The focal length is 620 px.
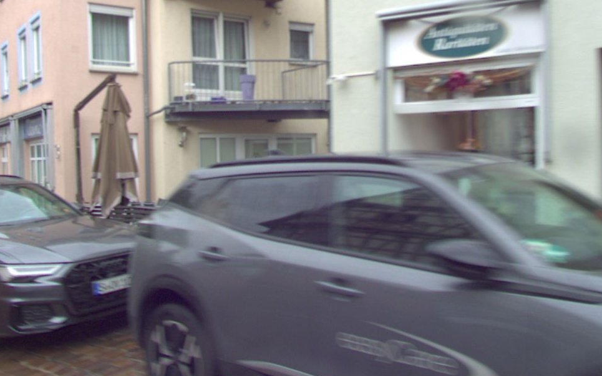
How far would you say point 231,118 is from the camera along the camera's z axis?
13.9 meters

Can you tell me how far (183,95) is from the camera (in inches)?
534

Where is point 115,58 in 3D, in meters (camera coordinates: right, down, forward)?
(-4.26, -2.88, 13.96)

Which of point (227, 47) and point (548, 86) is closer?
point (548, 86)

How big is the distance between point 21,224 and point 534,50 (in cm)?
562

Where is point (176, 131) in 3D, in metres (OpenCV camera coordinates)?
(-2.79, -1.24, 13.81)

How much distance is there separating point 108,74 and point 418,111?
8.36 meters

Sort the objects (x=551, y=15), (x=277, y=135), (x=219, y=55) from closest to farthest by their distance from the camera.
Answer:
(x=551, y=15)
(x=219, y=55)
(x=277, y=135)

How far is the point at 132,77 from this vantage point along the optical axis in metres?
13.8

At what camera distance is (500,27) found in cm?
693

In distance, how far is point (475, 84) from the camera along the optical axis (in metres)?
7.11

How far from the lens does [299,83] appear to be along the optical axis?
1577 centimetres

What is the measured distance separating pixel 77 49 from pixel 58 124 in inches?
63.5

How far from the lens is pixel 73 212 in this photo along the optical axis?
689 cm

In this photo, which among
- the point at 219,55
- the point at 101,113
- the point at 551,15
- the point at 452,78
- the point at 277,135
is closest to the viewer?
the point at 551,15

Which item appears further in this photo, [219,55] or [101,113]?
[219,55]

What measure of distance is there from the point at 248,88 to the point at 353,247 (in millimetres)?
9287

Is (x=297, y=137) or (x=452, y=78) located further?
(x=297, y=137)

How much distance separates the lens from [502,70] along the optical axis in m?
7.12

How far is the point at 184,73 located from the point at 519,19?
28.4 ft

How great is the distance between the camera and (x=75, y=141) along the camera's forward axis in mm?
12719

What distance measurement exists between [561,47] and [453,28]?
116cm

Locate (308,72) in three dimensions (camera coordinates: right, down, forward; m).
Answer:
(0.17, -2.91, 15.96)
